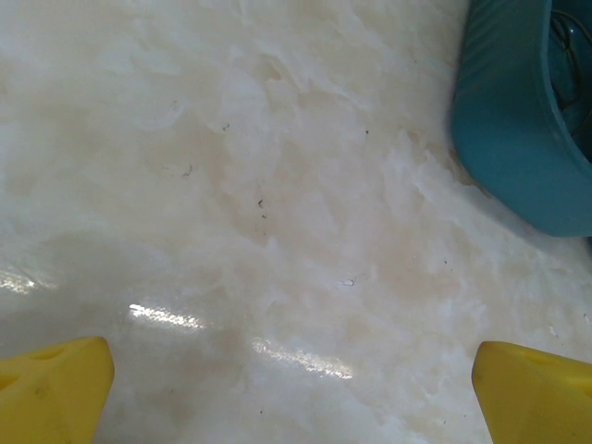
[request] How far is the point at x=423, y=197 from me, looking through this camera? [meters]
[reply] 0.213
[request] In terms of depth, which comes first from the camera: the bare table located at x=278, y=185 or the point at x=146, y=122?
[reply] point at x=146, y=122
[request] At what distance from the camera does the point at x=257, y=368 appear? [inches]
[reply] 5.8
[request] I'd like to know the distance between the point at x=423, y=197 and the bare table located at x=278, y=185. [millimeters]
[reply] 95
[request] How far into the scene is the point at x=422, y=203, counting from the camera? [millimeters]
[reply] 212
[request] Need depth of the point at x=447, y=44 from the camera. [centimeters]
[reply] 25.3
